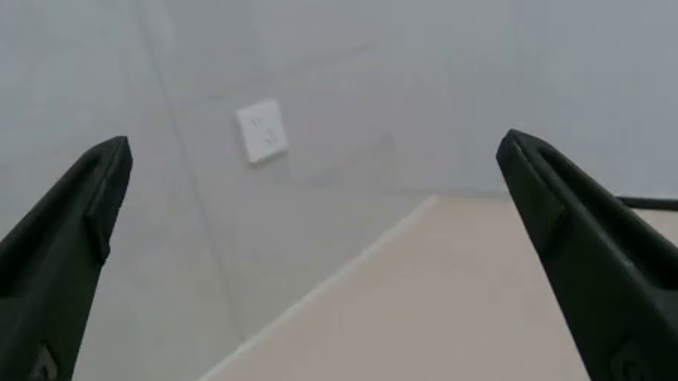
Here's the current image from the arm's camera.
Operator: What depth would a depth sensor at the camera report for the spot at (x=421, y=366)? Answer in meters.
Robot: It's roughly 0.707 m from the lens.
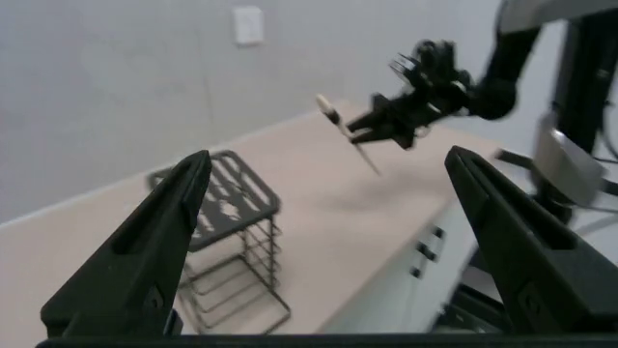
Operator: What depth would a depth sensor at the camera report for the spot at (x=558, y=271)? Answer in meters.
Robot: It's roughly 0.073 m from the lens.
